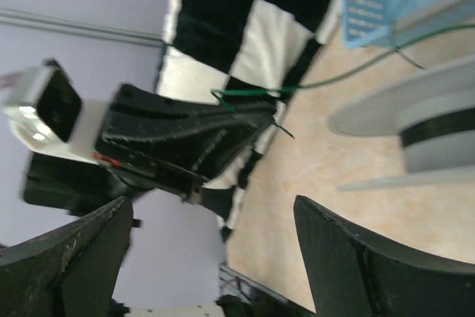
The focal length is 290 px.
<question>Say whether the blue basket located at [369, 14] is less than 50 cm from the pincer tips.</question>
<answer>yes</answer>
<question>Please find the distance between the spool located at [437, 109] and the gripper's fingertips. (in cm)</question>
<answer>about 18.9 cm</answer>
